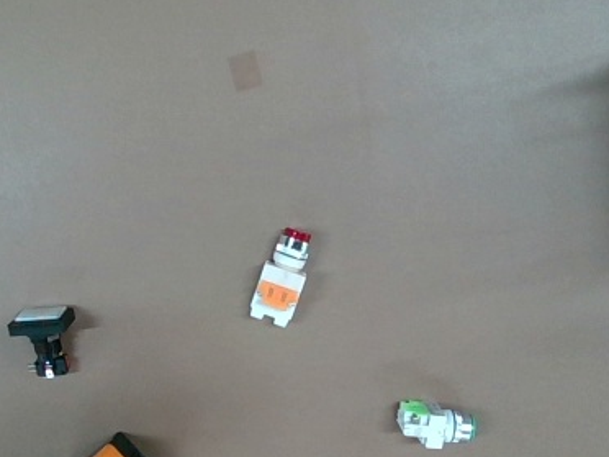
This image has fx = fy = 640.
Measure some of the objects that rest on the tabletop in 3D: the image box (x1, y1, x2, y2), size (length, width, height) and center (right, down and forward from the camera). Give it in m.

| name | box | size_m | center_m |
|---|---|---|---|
| white and orange connector | [249, 228, 311, 328] | [0.081, 0.036, 0.030] | [-0.018, 0.041, 0.547] |
| white and green connector | [396, 400, 478, 449] | [0.069, 0.032, 0.034] | [0.116, 0.172, 0.557] |

